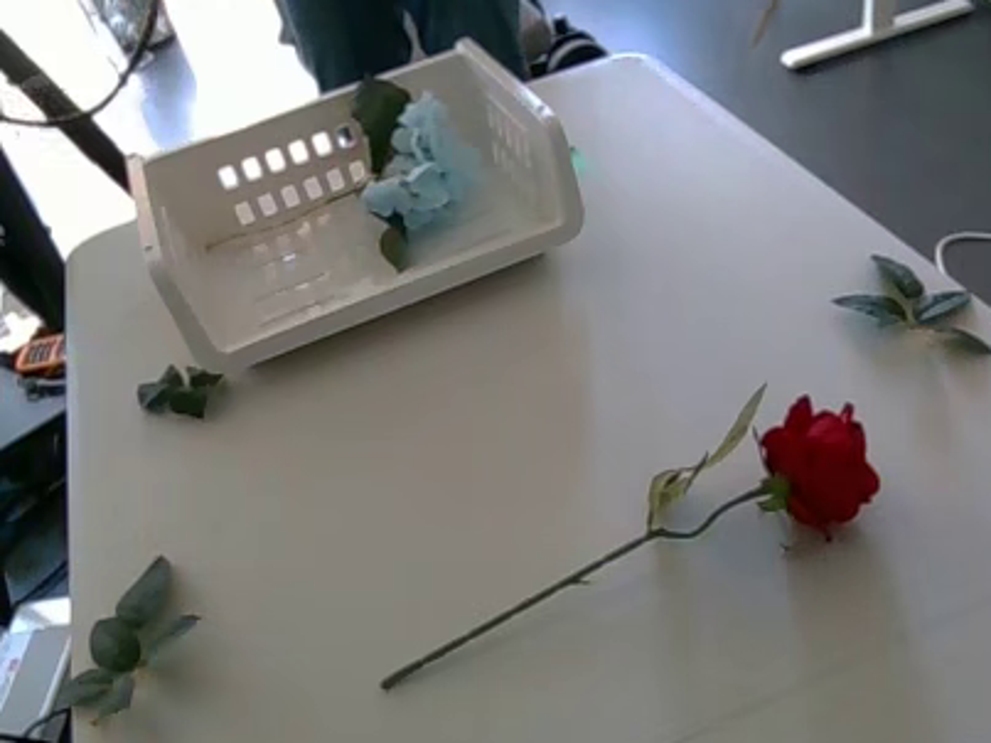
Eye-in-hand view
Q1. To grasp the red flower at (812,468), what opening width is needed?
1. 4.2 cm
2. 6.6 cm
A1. 2. 6.6 cm

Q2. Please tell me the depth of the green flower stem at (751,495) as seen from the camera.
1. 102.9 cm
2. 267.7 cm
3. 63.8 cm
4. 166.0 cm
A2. 3. 63.8 cm

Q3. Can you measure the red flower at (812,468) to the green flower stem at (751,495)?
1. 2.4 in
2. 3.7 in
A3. 1. 2.4 in

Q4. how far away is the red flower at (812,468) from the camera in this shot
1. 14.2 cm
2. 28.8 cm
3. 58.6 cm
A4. 3. 58.6 cm

